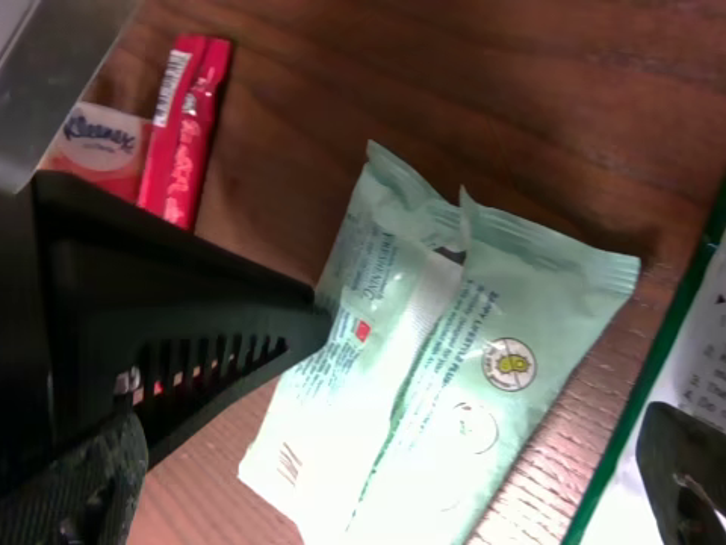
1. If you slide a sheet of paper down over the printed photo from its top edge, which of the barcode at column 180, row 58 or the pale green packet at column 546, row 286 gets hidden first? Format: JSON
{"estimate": "the barcode"}
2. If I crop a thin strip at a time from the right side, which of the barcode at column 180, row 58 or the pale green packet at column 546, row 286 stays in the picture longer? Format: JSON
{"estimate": "the barcode"}
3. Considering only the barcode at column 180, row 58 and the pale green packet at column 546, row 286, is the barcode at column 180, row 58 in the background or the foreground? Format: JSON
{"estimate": "the background"}
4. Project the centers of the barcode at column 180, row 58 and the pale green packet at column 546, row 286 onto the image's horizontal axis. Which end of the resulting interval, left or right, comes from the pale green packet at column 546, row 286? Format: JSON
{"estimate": "right"}
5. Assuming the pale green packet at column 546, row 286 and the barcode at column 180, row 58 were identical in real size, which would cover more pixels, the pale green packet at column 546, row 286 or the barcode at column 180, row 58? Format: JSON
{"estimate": "the pale green packet"}
